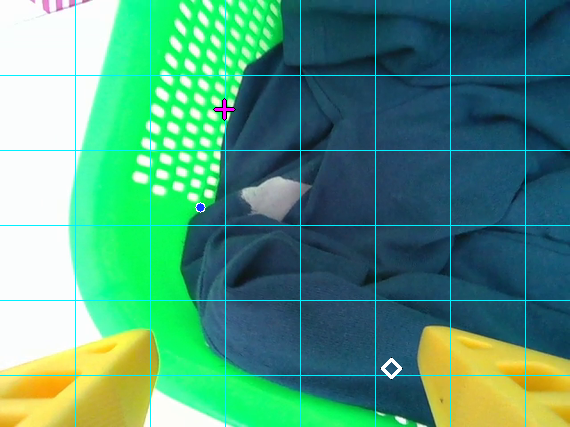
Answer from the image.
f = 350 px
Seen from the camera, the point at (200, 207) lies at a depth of 0.178 m.
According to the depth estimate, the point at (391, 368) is 0.108 m from the camera.
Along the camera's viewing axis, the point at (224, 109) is 0.176 m out.
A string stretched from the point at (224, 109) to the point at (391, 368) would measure 0.137 m.
